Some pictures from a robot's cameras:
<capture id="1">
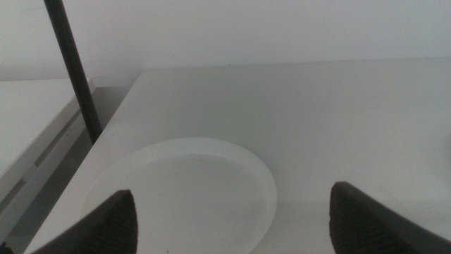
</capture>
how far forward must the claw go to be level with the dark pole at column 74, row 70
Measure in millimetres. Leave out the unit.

302

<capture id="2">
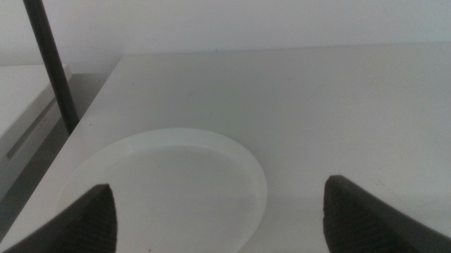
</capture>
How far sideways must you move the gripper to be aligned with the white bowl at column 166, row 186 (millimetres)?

left 47

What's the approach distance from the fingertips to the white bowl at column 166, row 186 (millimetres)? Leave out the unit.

192

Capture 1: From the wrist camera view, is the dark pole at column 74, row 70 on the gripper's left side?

yep

